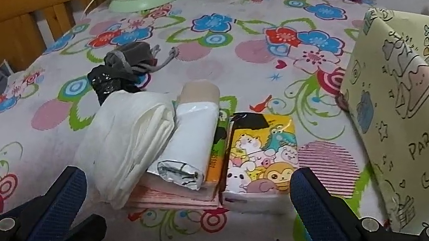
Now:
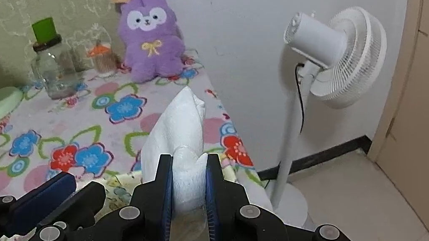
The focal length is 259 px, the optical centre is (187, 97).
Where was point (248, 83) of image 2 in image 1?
hidden
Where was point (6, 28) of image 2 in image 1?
out of view
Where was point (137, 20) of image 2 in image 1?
out of view
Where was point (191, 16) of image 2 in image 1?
out of view
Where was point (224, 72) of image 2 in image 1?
hidden
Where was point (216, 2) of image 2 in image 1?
out of view
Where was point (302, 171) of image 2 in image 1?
hidden
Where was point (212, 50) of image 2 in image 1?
out of view
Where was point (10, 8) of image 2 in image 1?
out of view
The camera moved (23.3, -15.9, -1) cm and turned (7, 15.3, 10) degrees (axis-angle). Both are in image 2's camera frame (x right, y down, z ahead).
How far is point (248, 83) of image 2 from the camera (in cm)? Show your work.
Match in image 1: hidden, so can't triangulate
Depth ≈ 80.4 cm
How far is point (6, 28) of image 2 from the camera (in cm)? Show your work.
Match in image 1: out of view, so can't triangulate
Depth ≈ 57.1 cm
